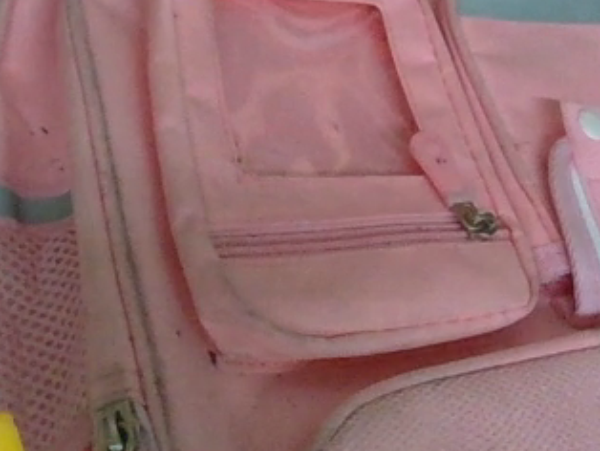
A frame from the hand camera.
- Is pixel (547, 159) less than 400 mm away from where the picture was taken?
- Yes
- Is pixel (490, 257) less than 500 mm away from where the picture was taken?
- Yes
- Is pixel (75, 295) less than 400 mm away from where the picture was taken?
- Yes
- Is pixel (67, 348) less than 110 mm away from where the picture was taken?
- No
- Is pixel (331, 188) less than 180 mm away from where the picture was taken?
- No
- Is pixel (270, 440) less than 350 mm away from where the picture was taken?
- Yes
